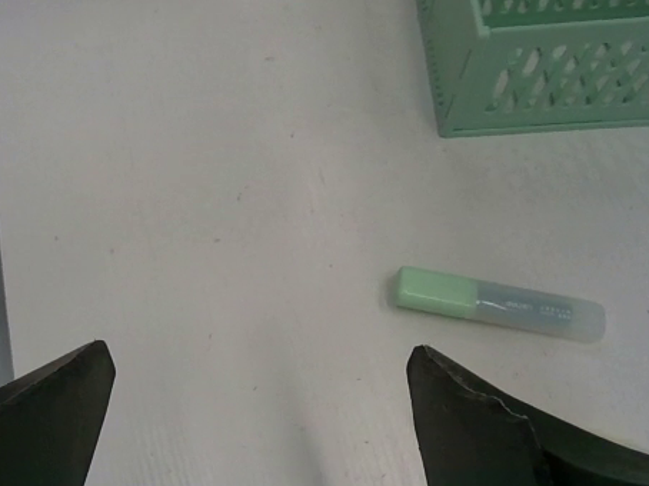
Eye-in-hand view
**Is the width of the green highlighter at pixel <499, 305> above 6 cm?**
no

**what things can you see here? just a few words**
green basket, green-and-clear highlighter, gripper fingers, white surface

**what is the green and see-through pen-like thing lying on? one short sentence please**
it's lying on a white surface.

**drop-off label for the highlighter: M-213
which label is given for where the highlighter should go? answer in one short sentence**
the highlighter should go to M-213.

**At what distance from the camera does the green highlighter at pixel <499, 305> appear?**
approx. 31.1 cm

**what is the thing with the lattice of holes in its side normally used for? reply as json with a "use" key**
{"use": "holding and storing small items"}

